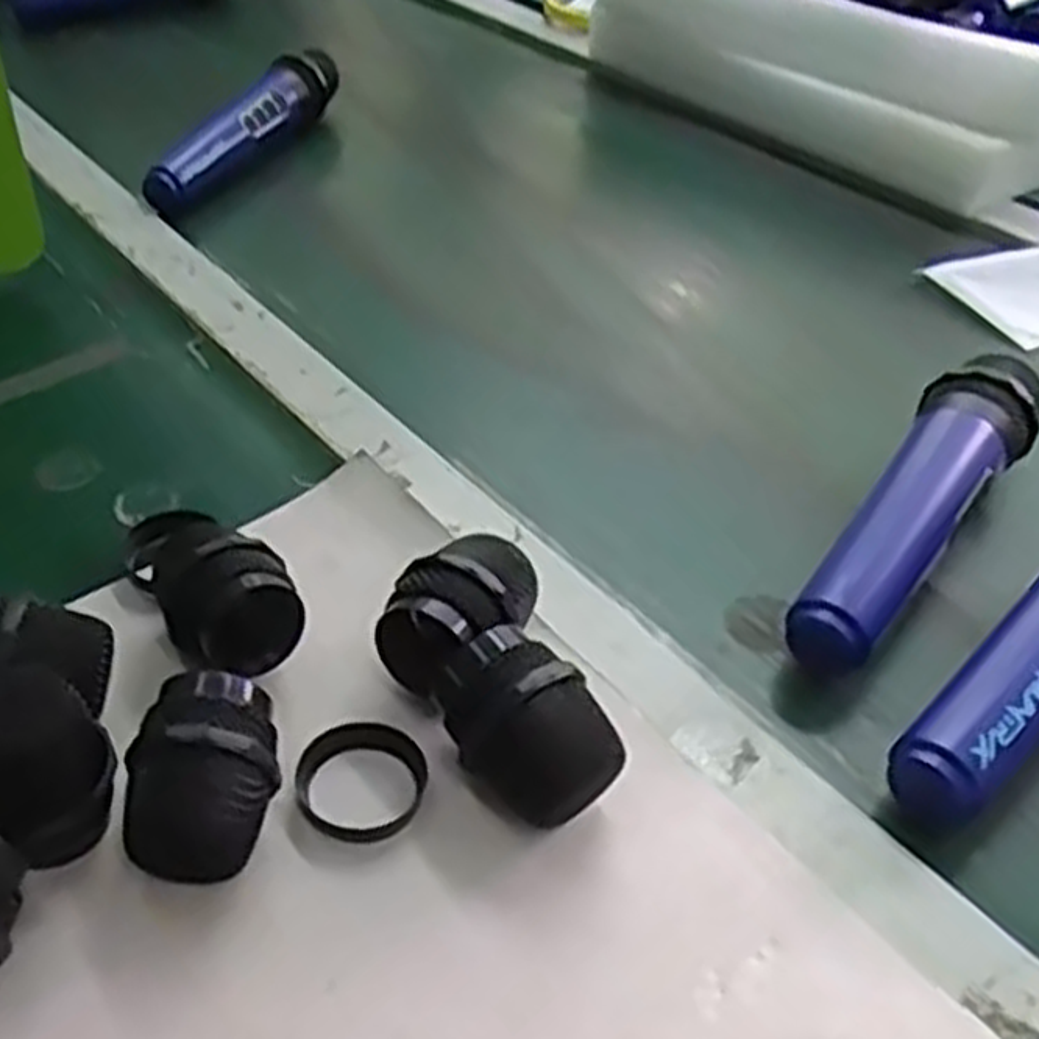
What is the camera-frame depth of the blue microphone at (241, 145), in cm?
77.7
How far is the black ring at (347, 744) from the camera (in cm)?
40.1
